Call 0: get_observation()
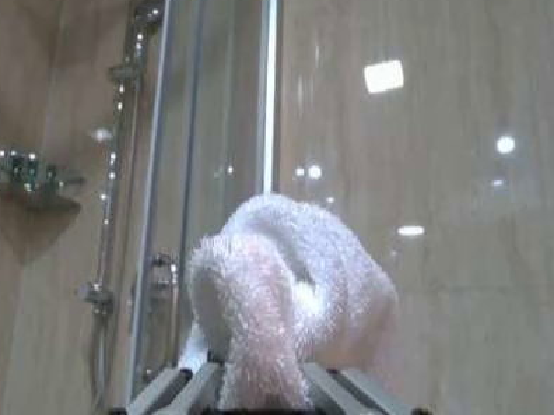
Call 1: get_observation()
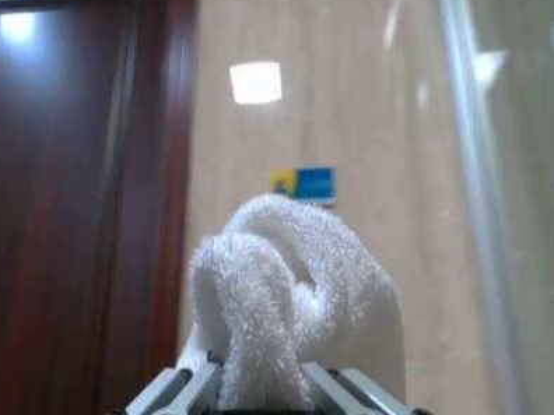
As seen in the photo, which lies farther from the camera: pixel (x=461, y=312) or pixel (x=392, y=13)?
pixel (x=392, y=13)
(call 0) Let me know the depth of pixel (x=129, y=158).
around 1.40 metres
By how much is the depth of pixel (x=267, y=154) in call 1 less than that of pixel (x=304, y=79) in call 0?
0.30 metres
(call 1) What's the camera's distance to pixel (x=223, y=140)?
around 0.99 metres
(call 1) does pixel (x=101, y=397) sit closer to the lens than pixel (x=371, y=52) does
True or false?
true
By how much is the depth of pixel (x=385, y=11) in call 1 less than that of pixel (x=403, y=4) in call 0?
0.17 metres
